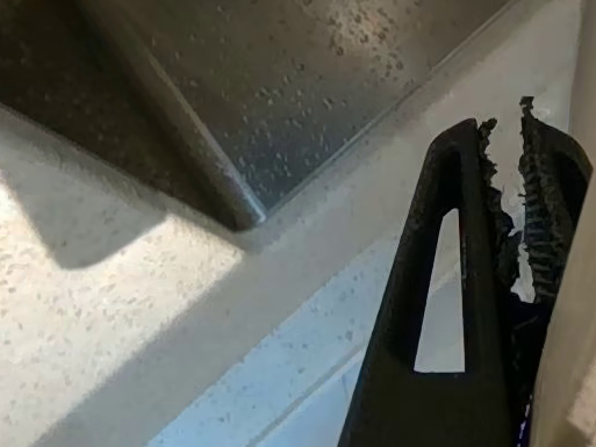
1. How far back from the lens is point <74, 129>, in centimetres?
27.9 cm
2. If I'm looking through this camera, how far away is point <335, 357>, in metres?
0.456 m
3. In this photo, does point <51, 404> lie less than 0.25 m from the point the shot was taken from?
nope
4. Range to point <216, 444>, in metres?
0.464 m
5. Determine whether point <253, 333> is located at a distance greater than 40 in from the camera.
nope
